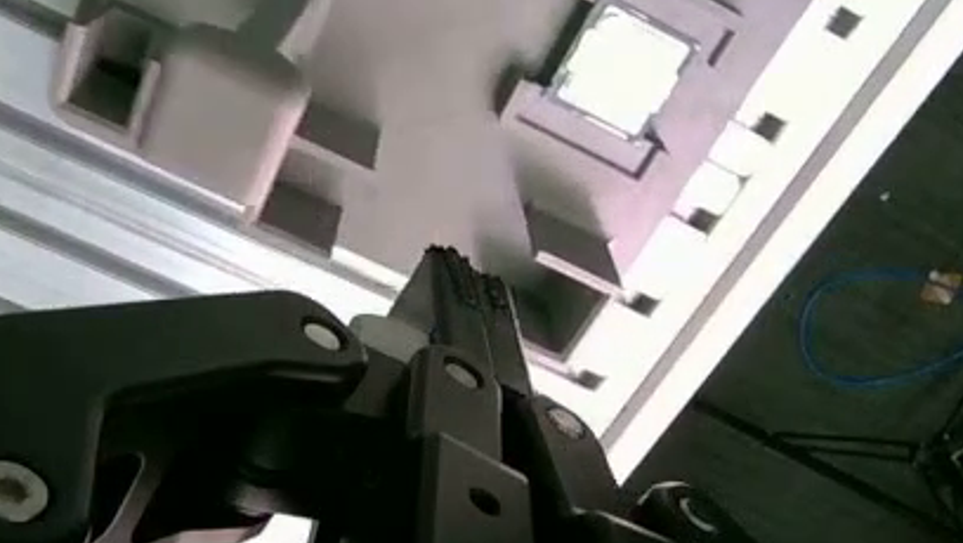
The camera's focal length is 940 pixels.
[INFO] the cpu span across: 0.04 m.
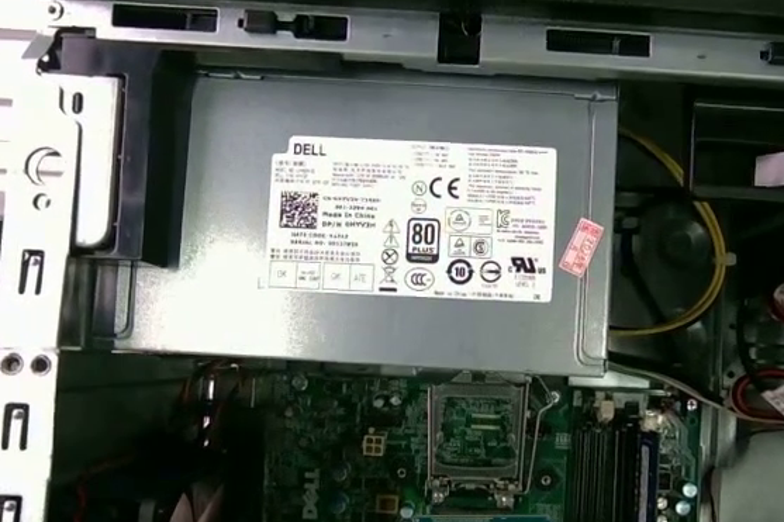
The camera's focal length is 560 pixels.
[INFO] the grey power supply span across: 0.08 m.
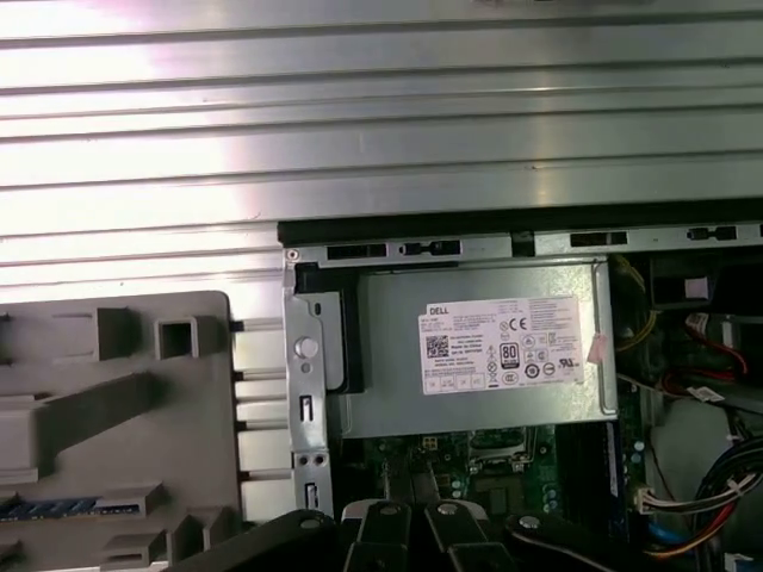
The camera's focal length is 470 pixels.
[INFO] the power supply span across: 0.08 m.
